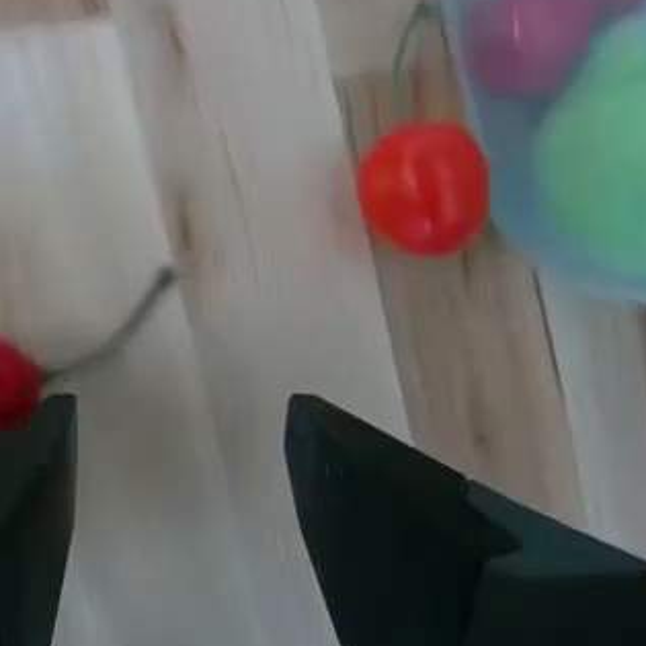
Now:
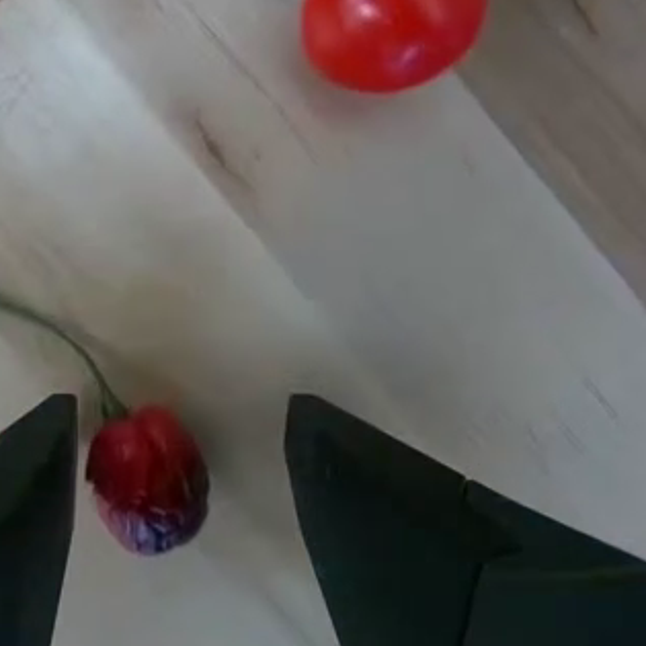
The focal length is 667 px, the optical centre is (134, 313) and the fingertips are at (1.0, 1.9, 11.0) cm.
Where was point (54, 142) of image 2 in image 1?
[61, 157]
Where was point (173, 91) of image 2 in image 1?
[173, 168]
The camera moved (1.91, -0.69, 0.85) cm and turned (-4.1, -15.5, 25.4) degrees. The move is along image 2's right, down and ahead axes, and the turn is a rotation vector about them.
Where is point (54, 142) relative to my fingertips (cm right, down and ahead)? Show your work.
In image 1: (61, 157)
Lens distortion: small
Corrected for the turn = (61, 157) rotated by (4.1, 15.5, -25.4) degrees = (165, 116)
Disparity in x = 165 - 54 = 111 px
Pixels from centre = 165 - 134 = 31 px
Depth = (focal length * move right - pixels from centre * move ahead) / disparity = (667 * 1.91 - 31 * 0.85) / 111 = (1273.97 - 26.35) / 111 = 1247.62 / 111 = 11.2 cm
Right of the camera = (x - centre x) * depth / focal length = (54 - 134) * 11.2 / 667 = -1.3 cm
Down from the camera = (y - centre y) * depth / focal length = (142 - 313) * 11.2 / 667 = -2.9 cm
Offset = (right, down, depth) - fingertips = (-1.3, -2.9, 11.2) - (1.0, 1.9, 11.0) = (-2.3, -4.8, 0.2) cm
Between the fingers? no
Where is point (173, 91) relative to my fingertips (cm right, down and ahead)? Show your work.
In image 1: (173, 168)
Lens distortion: small
Corrected for the turn = (173, 168) rotated by (4.1, 15.5, -25.4) degrees = (275, 68)
Disparity in x = 275 - 173 = 102 px
Pixels from centre = 275 - 134 = 141 px
Depth = (focal length * move right - pixels from centre * move ahead) / disparity = (667 * 1.91 - 141 * 0.85) / 102 = (1273.97 - 119.85) / 102 = 1154.12 / 102 = 11.3 cm
Right of the camera = (x - centre x) * depth / focal length = (173 - 134) * 11.3 / 667 = 0.7 cm
Down from the camera = (y - centre y) * depth / focal length = (91 - 313) * 11.3 / 667 = -3.8 cm
Offset = (right, down, depth) - fingertips = (0.7, -3.8, 11.3) - (1.0, 1.9, 11.0) = (-0.3, -5.7, 0.3) cm
Between the fingers? no
